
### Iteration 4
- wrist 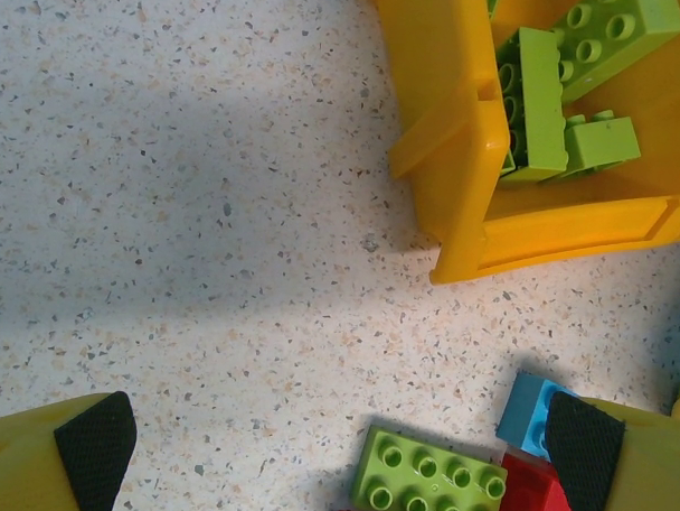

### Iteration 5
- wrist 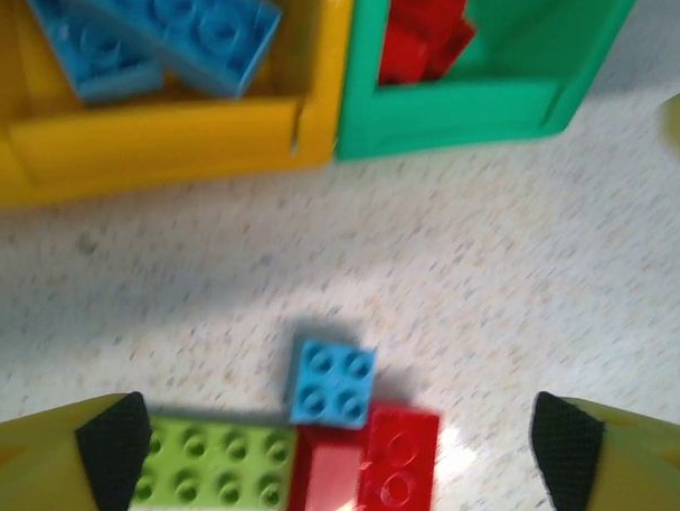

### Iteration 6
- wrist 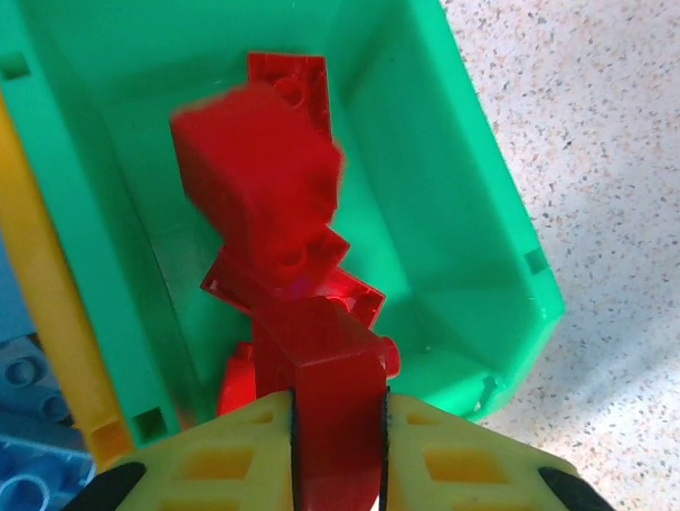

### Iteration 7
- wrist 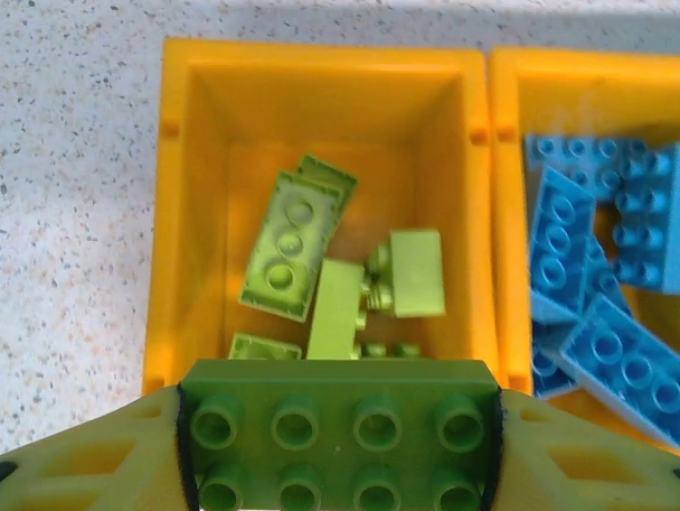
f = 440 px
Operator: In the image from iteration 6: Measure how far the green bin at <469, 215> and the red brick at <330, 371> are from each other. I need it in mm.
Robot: 81
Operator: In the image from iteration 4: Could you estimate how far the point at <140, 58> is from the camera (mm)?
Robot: 184
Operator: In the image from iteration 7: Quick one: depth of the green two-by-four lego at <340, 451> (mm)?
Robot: 88
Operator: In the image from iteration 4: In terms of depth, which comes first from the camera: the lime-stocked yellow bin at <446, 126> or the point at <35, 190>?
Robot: lime-stocked yellow bin at <446, 126>
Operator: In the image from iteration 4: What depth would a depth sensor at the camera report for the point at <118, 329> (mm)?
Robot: 169
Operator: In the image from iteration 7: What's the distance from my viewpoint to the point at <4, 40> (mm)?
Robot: 234
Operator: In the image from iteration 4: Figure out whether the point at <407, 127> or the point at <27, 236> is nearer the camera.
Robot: point at <27, 236>
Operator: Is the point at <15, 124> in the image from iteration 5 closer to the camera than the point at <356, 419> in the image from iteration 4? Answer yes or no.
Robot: Yes.
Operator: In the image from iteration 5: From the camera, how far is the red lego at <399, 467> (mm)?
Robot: 178
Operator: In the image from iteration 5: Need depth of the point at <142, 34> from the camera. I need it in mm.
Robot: 143
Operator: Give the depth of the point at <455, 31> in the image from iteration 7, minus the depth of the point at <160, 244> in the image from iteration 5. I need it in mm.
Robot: 69
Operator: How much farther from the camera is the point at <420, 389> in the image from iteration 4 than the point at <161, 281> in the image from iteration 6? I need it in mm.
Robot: 27
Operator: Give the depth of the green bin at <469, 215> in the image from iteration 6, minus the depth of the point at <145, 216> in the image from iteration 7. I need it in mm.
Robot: -85
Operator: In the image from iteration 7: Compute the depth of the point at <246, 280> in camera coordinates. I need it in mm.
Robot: 195
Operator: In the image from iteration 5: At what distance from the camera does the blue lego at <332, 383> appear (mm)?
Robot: 175
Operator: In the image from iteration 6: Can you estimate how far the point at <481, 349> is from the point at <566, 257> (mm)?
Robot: 96
